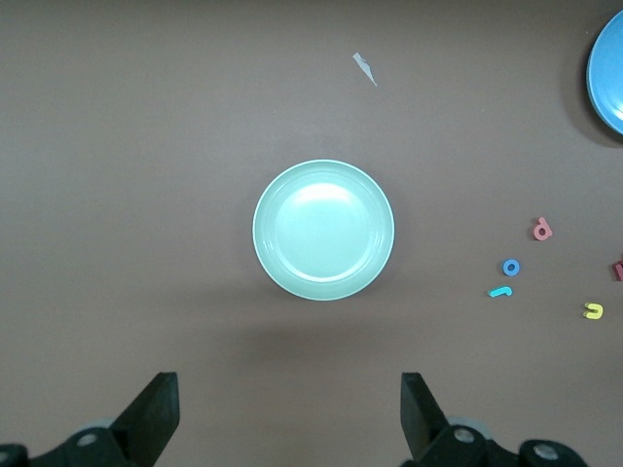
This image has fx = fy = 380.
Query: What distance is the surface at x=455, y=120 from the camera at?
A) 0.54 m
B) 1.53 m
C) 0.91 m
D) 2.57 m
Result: A
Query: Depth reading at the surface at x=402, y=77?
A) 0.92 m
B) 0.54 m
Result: B
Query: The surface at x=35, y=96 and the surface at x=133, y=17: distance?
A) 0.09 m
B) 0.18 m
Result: B
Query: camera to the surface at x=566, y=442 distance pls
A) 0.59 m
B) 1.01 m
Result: A
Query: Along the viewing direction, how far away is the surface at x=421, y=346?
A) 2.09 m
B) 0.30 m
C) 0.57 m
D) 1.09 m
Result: C
